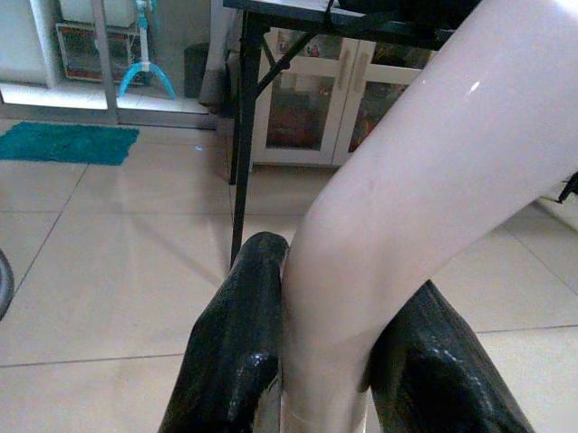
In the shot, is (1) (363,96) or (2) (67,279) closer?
(2) (67,279)

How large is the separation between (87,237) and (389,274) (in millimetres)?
1105

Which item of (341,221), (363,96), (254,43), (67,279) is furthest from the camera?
(363,96)

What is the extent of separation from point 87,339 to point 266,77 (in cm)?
68.1

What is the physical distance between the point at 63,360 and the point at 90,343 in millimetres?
53

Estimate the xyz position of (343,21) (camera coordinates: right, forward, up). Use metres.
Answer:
(0.085, 0.567, 0.305)

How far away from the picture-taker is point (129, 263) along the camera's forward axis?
95.6 centimetres

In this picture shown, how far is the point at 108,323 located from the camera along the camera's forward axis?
2.692ft

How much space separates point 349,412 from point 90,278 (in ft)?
3.197

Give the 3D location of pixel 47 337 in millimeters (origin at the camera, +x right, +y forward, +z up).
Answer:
(-514, 777, -257)

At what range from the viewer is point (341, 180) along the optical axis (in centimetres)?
6.5

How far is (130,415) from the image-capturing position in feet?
2.241

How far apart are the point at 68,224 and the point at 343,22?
0.911 m

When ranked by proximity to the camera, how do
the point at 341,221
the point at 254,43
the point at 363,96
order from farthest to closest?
the point at 363,96 → the point at 254,43 → the point at 341,221

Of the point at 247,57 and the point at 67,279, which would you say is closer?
the point at 247,57

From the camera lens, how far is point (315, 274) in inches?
2.43

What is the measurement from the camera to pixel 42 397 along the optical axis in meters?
0.687

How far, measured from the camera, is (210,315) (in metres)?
0.062

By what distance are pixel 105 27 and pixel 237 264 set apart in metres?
1.600

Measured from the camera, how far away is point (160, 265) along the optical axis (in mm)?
961

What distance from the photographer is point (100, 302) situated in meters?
0.858

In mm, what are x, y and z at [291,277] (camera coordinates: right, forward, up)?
(0, 67, -11)
